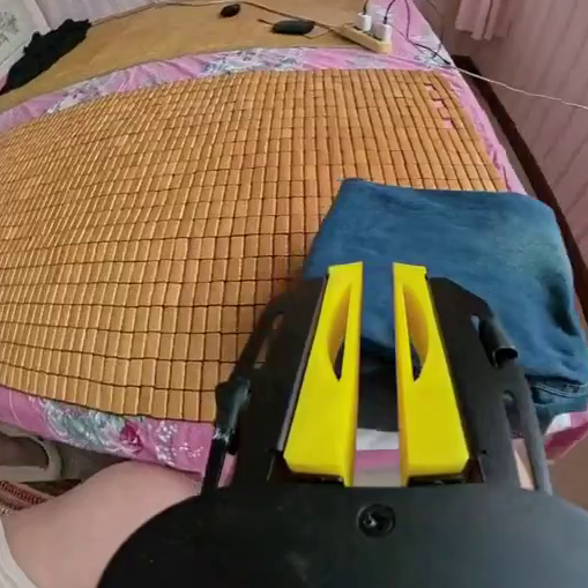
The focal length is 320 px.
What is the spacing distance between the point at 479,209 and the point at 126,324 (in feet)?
1.644

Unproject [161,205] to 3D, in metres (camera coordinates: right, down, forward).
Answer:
(-0.245, -0.152, 0.558)

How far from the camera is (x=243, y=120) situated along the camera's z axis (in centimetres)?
64.1

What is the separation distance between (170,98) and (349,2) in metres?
0.856

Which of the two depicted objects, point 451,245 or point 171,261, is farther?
point 171,261

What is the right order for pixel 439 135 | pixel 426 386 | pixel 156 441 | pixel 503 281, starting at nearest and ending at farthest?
pixel 426 386
pixel 503 281
pixel 156 441
pixel 439 135

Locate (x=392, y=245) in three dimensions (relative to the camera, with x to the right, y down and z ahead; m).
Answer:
(0.091, -0.045, 0.291)

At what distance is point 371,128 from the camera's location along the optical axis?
23.38 inches

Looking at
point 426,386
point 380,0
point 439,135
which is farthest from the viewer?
point 380,0

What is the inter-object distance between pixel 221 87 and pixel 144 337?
0.625m

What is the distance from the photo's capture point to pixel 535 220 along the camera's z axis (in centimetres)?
28.0

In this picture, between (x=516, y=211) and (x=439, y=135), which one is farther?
(x=439, y=135)

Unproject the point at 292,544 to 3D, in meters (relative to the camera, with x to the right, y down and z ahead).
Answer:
(-0.003, 0.041, 0.045)

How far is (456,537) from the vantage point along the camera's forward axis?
0.129 ft

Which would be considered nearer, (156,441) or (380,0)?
(156,441)

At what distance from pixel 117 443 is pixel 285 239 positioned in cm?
38.9

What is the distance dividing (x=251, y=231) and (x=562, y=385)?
0.460 meters

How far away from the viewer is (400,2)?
93.9cm

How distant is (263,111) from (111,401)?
2.018ft

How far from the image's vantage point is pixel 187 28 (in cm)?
93.8

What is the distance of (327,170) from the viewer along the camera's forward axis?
0.550 meters

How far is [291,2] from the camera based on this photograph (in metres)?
0.972

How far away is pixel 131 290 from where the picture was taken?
0.490 meters
